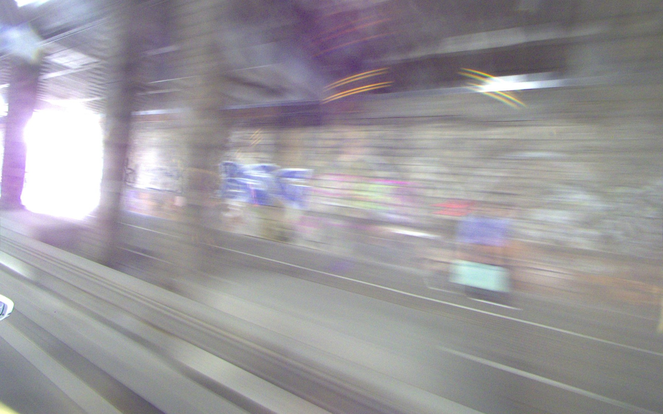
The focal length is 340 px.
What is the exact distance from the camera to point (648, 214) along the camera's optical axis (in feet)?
5.18

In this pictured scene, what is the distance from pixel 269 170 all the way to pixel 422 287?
254 inches

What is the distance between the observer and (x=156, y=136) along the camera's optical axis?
14.5 meters

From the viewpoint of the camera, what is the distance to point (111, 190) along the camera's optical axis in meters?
4.25

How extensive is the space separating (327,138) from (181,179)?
277 inches

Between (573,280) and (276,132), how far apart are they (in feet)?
28.6

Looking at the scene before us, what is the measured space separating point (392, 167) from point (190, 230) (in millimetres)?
6464

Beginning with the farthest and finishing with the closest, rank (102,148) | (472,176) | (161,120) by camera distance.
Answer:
(161,120) → (472,176) → (102,148)

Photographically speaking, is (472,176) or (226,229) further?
(226,229)

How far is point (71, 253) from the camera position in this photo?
474 cm

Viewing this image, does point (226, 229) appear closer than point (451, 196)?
No

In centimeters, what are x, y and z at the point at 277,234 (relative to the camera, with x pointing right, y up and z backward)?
(-173, -55, -1064)

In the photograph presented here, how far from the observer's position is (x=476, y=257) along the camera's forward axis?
5835 mm

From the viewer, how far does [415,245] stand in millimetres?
8331

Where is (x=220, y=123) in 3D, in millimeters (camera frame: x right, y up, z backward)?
(-1129, 900, -3424)

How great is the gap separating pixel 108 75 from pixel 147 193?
37.8 feet

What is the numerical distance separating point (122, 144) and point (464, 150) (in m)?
6.84

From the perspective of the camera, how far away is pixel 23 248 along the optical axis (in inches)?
176

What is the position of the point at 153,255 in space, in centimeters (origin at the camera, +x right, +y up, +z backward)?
(-355, -75, -673)

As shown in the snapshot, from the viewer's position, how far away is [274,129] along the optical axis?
11045 millimetres

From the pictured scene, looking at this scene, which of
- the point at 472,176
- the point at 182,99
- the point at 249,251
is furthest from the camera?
the point at 249,251

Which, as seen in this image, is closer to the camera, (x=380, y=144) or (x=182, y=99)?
(x=182, y=99)

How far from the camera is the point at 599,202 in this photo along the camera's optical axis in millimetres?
1722
